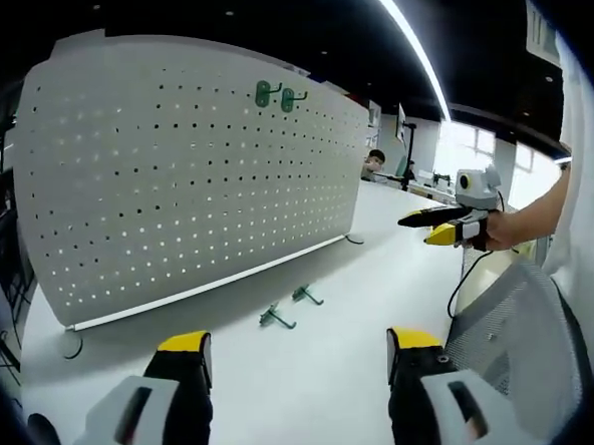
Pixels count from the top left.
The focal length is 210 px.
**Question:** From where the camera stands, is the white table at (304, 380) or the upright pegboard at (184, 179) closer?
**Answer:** The white table

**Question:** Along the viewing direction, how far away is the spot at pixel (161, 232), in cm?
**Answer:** 24.3 centimetres

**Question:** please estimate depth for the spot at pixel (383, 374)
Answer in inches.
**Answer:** 7.8 inches

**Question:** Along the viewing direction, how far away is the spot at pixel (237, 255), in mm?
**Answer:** 353 millimetres

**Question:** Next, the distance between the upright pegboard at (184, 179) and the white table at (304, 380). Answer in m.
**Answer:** 0.289 metres

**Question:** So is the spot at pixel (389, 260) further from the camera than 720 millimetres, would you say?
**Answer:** Nope

